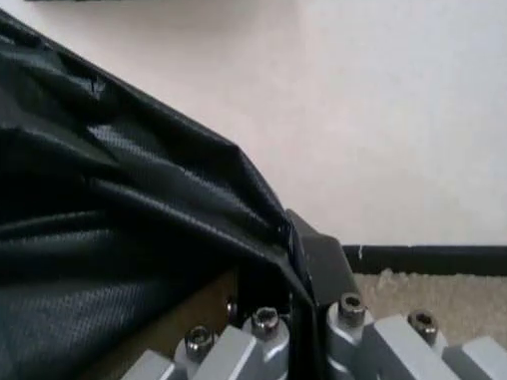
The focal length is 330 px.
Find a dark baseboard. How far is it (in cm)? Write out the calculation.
Location: (369, 260)
Edges: (455, 246), (455, 273)
Apparent span = 273 − 246 = 27 px
True span ≈ 4.3 cm
Depth = focal length × true span / apparent span = 330 × 4.3 / 27 = 52.6 cm
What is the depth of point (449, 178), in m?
0.43
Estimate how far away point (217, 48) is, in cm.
38.1
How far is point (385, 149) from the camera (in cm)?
42.2
